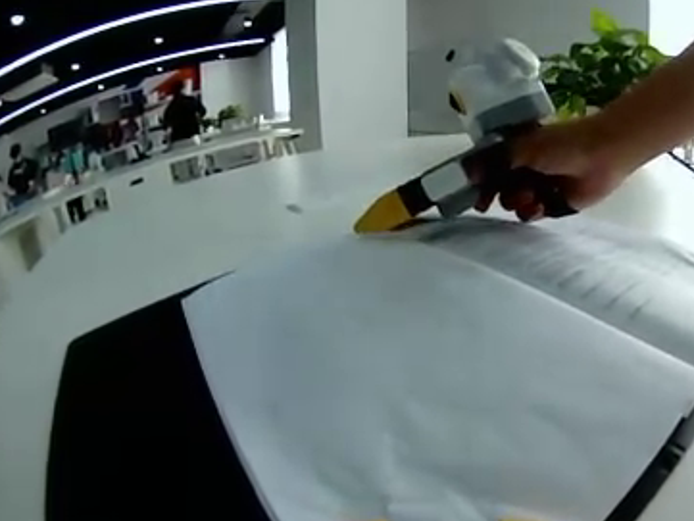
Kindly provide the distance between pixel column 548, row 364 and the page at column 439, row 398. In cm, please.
5.5 cm
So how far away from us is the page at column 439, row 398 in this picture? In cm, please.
16.2 cm
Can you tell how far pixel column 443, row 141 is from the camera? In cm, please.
107.7 cm
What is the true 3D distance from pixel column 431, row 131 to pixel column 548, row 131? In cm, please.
352.4 cm
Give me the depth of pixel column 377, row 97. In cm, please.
288.4 cm
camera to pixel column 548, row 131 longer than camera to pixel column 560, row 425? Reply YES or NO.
YES
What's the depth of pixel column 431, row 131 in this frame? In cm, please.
357.0 cm
